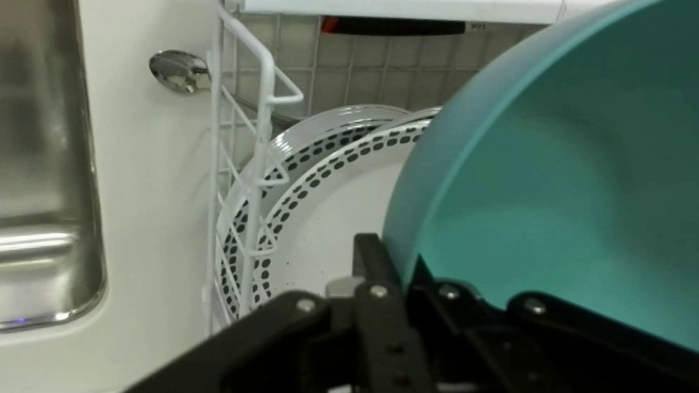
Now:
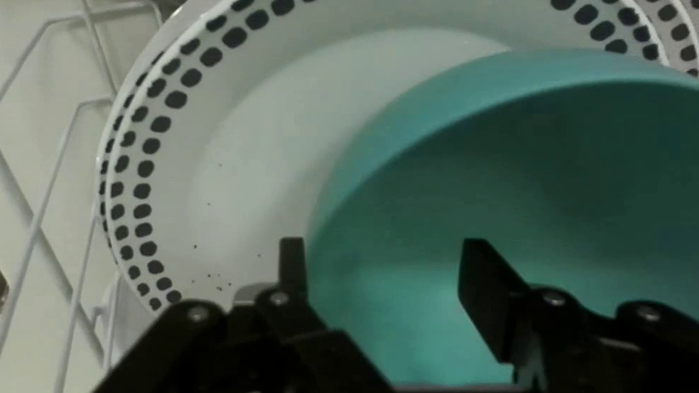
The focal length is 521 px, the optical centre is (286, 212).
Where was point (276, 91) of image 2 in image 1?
[357, 183]
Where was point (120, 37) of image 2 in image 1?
[243, 137]
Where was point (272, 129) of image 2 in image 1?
[349, 202]
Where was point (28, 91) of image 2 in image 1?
[179, 162]
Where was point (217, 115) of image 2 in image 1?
[327, 193]
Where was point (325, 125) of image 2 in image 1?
[375, 202]
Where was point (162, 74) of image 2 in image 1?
[313, 172]
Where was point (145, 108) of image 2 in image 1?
[298, 187]
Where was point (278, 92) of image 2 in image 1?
[358, 184]
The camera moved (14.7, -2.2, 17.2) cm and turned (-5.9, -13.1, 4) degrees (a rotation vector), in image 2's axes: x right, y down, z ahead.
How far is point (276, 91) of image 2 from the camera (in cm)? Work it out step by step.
In image 1: (357, 183)
Lens distortion: small
With the camera's turn undone = (357, 183) rotated by (5.9, 13.1, -4) degrees = (482, 115)
Disparity in x = 482 - 276 = 206 px
Pixels from centre = 482 - 286 = 196 px
Depth = (focal length * move right - pixels from centre * move ahead) / disparity = (521 * 14.7 - 196 * 17.2) / 206 = (7658.7 - 3371.2) / 206 = 4287.5 / 206 = 20.8 cm
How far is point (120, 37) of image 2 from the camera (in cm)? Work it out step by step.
In image 1: (243, 137)
Lens distortion: small
With the camera's turn undone = (243, 137) rotated by (5.9, 13.1, -4) degrees = (356, 79)
Disparity in x = 356 - 120 = 236 px
Pixels from centre = 356 - 286 = 70 px
Depth = (focal length * move right - pixels from centre * move ahead) / disparity = (521 * 14.7 - 70 * 17.2) / 236 = (7658.7 - 1204) / 236 = 6454.7 / 236 = 27.4 cm
